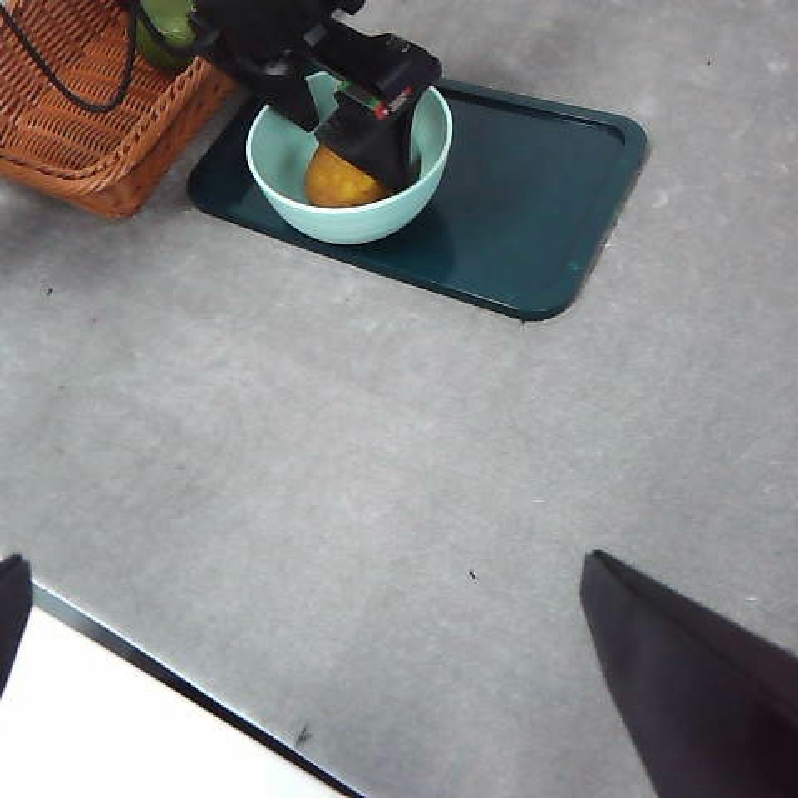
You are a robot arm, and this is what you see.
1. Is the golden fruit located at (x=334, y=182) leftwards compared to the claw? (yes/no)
No.
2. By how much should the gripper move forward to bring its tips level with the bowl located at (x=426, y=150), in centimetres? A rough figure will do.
36
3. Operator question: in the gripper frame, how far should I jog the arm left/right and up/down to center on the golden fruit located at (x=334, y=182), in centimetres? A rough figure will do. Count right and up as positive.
(2, 3)
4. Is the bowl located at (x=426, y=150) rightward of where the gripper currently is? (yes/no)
Yes.
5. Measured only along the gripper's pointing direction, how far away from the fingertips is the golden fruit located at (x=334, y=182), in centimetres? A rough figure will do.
35
